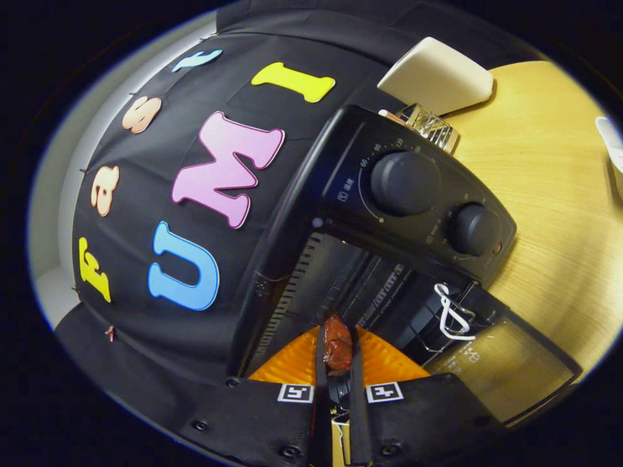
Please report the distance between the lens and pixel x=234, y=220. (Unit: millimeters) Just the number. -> 664
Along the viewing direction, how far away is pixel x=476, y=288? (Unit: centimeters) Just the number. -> 11.8
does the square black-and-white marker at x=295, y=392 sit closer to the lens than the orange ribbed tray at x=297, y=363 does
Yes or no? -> yes
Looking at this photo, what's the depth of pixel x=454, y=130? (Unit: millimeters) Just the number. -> 263
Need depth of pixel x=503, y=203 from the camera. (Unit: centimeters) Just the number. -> 15.9
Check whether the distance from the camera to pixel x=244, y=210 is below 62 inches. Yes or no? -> yes
